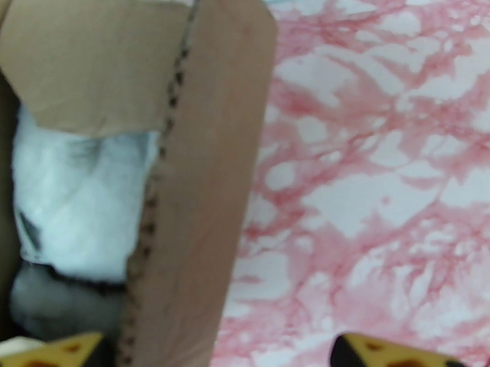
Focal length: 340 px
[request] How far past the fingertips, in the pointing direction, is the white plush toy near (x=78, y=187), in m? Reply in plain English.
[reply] Counting only the direction the gripper points, the white plush toy near (x=78, y=187) is ahead of the jaw tips by 0.080 meters.
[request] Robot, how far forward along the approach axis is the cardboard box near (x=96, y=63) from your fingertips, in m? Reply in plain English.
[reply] To be level with the cardboard box near (x=96, y=63), the gripper must still advance 0.073 meters.
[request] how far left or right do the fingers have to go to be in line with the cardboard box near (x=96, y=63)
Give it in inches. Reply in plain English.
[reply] The lateral shift required before the jaws line up with the cardboard box near (x=96, y=63) is 2.1 inches left.
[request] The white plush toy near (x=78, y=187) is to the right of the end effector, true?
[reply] No
